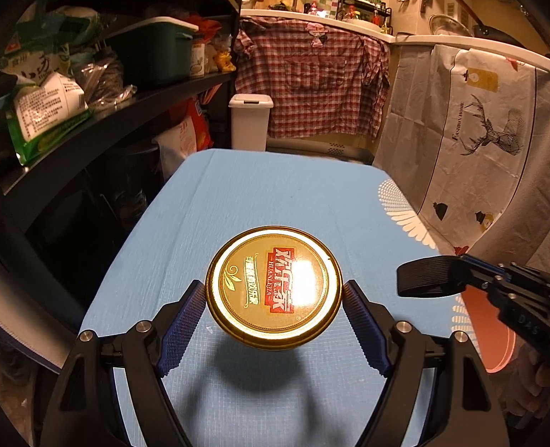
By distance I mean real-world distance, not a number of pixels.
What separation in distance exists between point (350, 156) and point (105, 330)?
141.4cm

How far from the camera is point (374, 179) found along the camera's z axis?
44.1cm

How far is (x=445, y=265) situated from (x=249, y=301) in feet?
0.54

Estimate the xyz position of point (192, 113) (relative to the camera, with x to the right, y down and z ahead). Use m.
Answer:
(-0.291, -0.390, 0.665)

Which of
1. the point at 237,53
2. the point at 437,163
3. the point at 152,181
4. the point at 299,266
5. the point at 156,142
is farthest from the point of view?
the point at 237,53

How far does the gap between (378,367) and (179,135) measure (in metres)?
0.62

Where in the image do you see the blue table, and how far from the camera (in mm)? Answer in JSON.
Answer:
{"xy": [275, 193], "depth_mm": 355}

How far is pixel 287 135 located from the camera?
1123mm

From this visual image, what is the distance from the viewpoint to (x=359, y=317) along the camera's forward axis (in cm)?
9.1

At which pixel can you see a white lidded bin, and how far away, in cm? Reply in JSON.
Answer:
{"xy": [249, 121], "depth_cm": 89.0}

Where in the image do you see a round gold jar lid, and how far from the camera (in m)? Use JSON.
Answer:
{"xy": [274, 291], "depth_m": 0.113}

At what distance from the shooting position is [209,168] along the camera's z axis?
399mm

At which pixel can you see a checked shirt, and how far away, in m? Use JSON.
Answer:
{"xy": [310, 75], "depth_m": 0.918}

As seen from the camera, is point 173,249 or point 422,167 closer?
point 173,249

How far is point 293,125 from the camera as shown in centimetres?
109.0

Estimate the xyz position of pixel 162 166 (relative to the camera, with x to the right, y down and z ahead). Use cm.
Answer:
(-29.3, -14.7, 50.3)

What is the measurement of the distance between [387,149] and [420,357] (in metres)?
1.10

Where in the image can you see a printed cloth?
(471,136)

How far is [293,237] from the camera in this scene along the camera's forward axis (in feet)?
0.44

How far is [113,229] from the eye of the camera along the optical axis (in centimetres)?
37.7

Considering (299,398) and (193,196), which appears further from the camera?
(193,196)

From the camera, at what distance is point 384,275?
0.809ft
